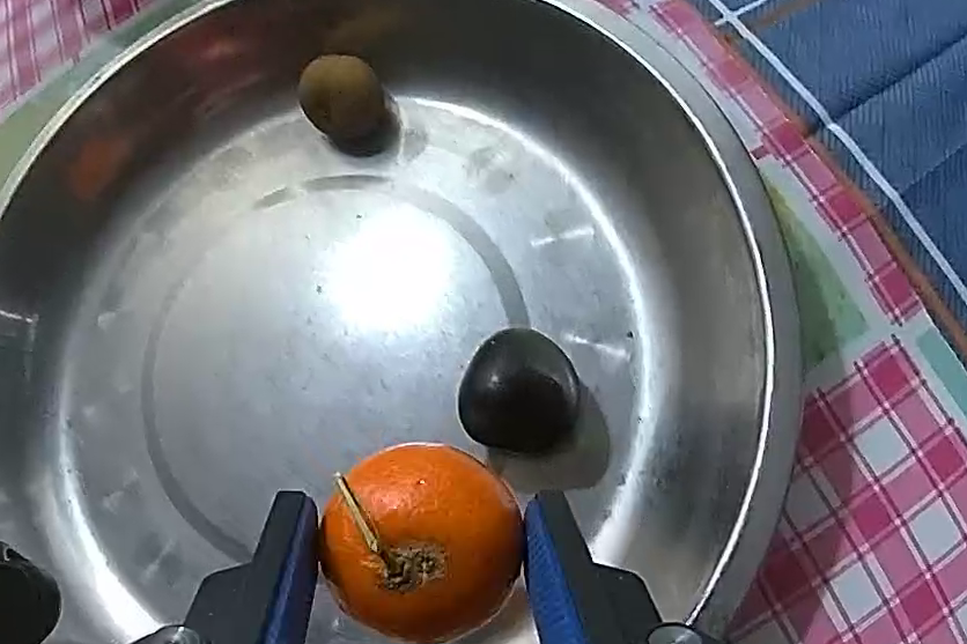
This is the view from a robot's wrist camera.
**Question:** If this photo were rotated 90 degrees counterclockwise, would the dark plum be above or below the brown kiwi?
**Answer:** above

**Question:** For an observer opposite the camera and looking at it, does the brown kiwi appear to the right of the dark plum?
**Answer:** yes

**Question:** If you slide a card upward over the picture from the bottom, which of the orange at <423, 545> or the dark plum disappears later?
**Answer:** the dark plum

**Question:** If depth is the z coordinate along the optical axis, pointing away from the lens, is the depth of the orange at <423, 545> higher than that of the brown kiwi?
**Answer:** no

